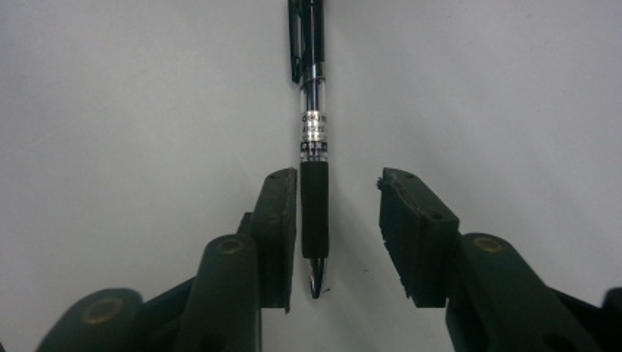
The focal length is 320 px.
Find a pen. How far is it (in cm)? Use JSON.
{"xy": [319, 239], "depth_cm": 10.9}
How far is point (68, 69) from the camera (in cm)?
14.0
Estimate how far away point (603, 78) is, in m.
0.145
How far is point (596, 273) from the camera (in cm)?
13.5
